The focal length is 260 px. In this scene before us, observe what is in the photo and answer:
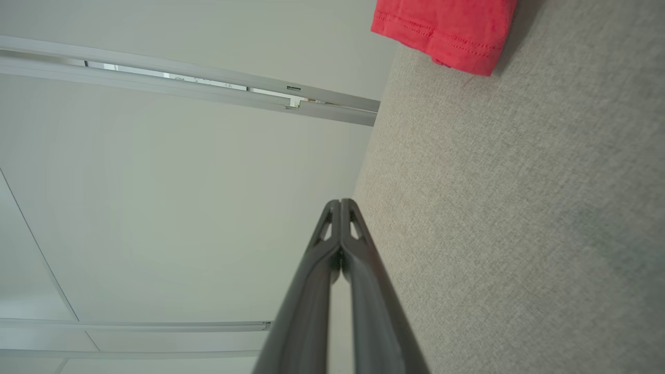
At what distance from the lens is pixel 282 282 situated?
1021 millimetres

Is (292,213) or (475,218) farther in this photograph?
(292,213)

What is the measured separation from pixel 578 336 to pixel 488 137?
0.120 meters

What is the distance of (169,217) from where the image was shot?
2.510 feet

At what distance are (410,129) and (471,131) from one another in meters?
0.091

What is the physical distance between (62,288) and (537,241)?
1.296 m

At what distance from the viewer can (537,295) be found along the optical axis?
13.2cm

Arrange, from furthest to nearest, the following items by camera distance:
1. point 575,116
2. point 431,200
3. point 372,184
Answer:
point 372,184, point 431,200, point 575,116

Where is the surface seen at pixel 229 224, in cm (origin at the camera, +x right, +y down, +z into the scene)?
(-32.9, 12.3, 82.3)

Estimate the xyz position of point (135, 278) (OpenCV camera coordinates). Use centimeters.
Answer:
(-67.4, 31.5, 86.1)

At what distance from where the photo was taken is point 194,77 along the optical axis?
60.0cm

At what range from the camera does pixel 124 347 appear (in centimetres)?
104.3

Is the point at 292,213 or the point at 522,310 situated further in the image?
the point at 292,213

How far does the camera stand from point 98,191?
68.6cm

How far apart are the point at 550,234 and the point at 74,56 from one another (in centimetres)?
84.2

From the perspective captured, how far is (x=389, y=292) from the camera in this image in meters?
0.065

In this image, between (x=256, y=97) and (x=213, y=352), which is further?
(x=213, y=352)

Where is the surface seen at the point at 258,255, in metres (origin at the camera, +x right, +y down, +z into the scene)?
(-0.262, 0.247, 0.918)

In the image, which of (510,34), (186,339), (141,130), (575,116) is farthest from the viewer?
(186,339)

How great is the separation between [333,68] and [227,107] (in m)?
0.288

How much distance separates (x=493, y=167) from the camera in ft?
0.544

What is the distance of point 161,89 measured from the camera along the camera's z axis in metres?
0.586

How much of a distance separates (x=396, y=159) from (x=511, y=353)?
0.665ft
